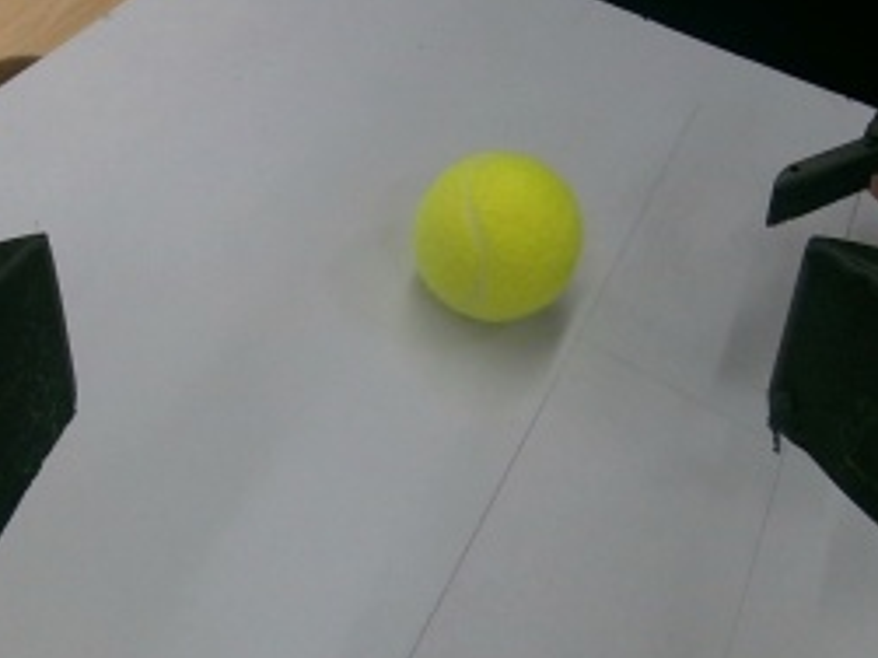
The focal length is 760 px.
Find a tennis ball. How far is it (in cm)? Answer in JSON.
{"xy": [501, 229], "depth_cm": 27.5}
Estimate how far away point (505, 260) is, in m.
0.277
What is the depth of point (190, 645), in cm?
23.9
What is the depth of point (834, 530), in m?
0.286
